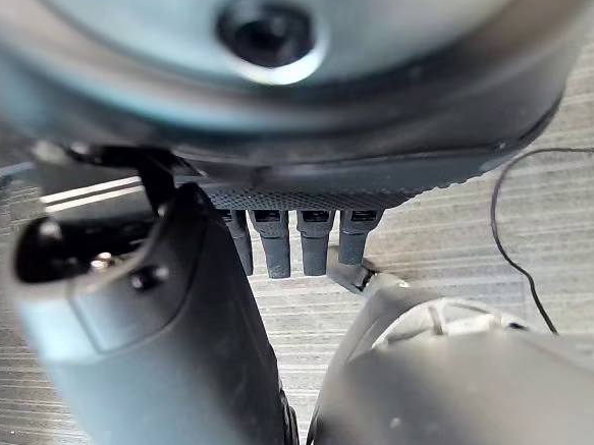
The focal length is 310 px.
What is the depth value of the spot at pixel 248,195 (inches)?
Approx. 3.4 inches
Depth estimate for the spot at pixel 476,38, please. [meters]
Approx. 0.045 meters
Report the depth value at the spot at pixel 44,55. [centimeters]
Approx. 4.2 centimeters
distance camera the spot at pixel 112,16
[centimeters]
Approx. 4.0 centimeters
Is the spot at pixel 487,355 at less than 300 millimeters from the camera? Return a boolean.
True
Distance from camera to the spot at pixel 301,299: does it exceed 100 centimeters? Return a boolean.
False
